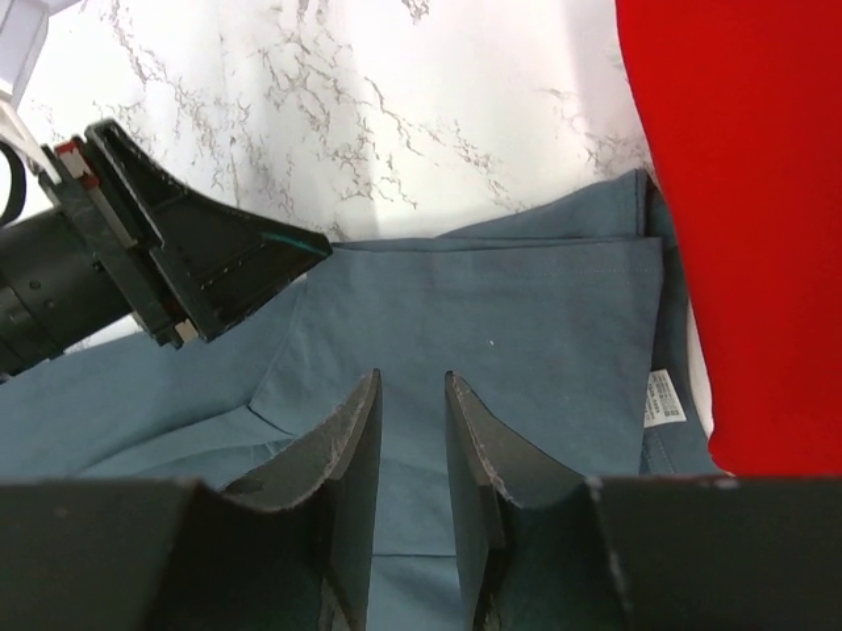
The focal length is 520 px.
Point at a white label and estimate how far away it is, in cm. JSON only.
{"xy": [665, 408], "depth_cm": 25.6}
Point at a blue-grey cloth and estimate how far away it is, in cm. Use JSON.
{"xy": [542, 303], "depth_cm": 26.9}
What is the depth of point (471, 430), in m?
0.102
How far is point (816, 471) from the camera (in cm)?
14.4
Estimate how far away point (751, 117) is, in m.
0.158
